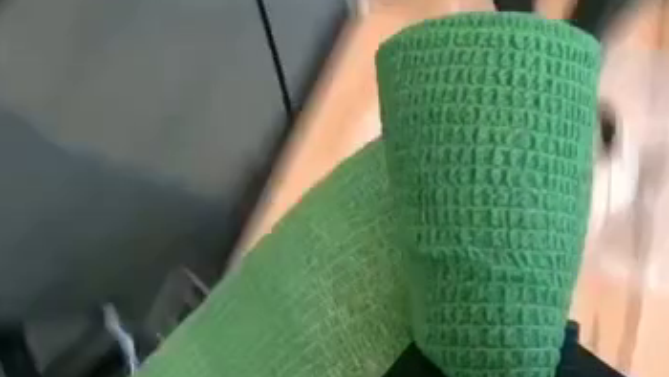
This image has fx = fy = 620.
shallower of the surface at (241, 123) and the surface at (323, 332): the surface at (323, 332)
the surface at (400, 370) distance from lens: 8.4 cm
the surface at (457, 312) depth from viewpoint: 8.1 cm
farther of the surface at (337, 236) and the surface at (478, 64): the surface at (337, 236)
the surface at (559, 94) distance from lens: 8.5 cm
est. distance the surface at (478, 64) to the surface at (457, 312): 3.4 cm
